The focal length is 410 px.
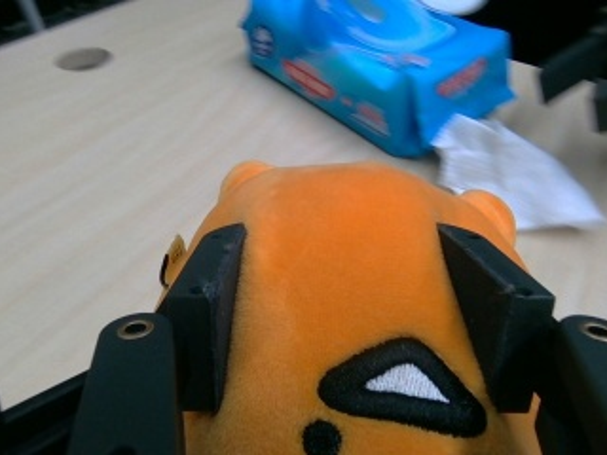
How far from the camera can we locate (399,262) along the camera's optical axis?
0.283 feet

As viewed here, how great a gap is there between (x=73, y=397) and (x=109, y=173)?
0.240 metres

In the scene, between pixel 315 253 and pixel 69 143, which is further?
pixel 69 143

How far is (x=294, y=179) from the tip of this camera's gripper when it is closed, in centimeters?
2.4

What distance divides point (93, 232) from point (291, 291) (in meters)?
0.199

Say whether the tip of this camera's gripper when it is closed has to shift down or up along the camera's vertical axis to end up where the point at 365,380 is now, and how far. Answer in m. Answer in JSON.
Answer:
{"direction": "down", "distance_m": 0.021}

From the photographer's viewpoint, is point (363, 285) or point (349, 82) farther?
point (349, 82)

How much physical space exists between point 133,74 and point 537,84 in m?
0.322

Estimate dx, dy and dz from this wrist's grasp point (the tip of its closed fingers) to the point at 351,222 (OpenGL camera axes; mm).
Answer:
(1, 8, 20)

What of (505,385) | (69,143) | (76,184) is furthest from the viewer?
(69,143)

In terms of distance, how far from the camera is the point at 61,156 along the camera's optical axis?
0.943 ft

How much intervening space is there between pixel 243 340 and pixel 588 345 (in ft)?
0.190

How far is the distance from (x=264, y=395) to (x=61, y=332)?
0.167 m

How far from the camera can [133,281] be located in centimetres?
21.8

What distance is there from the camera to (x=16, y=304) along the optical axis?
20.7 centimetres

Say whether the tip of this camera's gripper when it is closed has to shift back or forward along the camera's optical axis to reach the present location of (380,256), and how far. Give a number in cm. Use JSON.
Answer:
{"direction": "back", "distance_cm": 2.6}

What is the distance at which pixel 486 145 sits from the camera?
252 millimetres

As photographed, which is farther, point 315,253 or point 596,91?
point 596,91

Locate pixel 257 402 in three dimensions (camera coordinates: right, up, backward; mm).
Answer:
(-8, -31, -73)

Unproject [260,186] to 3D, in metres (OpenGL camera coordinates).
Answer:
(-0.012, 0.012, -0.117)

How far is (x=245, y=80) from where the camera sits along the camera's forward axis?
0.365 meters

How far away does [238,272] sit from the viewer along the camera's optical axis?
0.289ft

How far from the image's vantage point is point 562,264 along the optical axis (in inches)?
9.26

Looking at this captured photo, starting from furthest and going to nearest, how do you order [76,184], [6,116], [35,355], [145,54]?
[145,54] → [6,116] → [76,184] → [35,355]

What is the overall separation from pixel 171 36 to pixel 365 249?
1.368 ft

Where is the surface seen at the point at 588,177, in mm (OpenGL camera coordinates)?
(203, 36, -290)

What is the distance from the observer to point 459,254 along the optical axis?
85 millimetres
